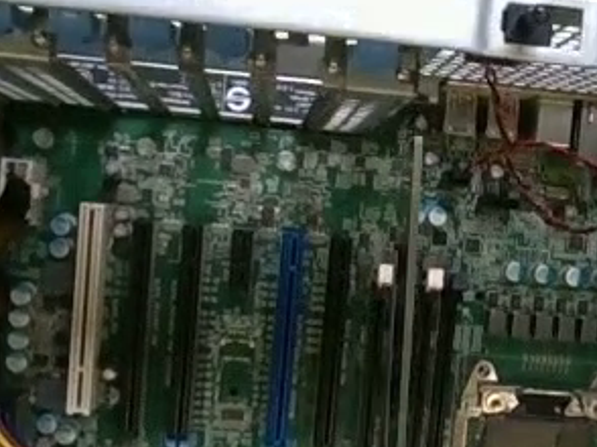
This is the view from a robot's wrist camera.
Estimate, in the real 3D scene, the distance from the spot at pixel <244, 151> to the spot at pixel <94, 441>. Use centimetres. 13.8 centimeters.
Estimate, in the real 3D scene, the distance from the spot at pixel <21, 320> to the spot at pixel <59, 163>. Use centimetres. 6.6 centimeters.
Estimate, in the real 3D scene, the distance from the spot at pixel <246, 96> to the spot at pixel <461, 102>. Use centimetres. 10.3 centimeters.
